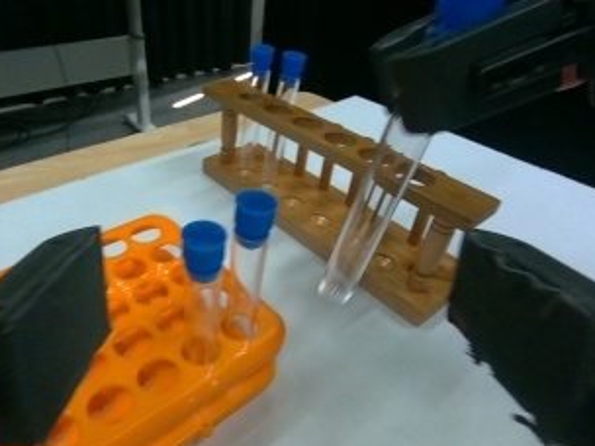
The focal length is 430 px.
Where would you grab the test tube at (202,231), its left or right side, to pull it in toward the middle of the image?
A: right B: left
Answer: A
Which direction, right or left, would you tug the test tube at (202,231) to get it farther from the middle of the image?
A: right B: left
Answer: B
